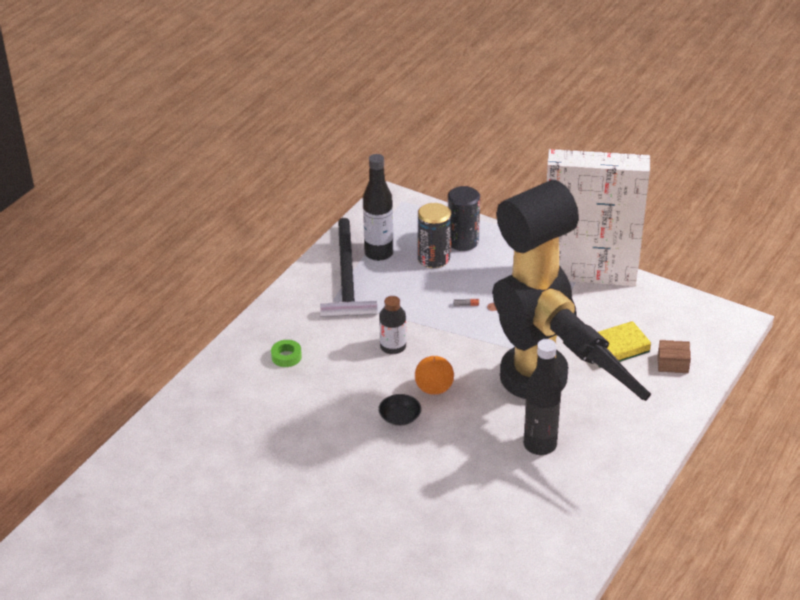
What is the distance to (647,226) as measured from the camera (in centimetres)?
428.3

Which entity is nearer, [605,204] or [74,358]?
[605,204]

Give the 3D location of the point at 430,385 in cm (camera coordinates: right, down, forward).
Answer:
(5.5, 15.4, 266.6)

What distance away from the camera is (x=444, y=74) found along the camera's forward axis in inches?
193.98

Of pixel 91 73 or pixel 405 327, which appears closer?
pixel 405 327

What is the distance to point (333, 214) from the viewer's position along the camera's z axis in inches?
171.09

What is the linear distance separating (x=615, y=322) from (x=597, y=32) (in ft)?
8.145

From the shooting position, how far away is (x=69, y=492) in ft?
8.313

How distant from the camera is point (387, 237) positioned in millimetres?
2973

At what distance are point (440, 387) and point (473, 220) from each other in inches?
17.60

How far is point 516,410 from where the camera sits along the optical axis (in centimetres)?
267.2

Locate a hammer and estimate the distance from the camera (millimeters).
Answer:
(347, 281), 2915 millimeters

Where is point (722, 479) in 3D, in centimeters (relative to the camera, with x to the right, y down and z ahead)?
(76.6, 42.7, 352.8)

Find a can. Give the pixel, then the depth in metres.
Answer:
[464, 217], 2.964 metres

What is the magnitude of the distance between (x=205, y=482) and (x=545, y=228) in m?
0.724

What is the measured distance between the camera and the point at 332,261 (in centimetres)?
300.5

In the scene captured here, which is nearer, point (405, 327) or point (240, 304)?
point (405, 327)

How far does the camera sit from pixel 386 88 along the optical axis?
15.963ft

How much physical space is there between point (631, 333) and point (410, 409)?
0.453 m
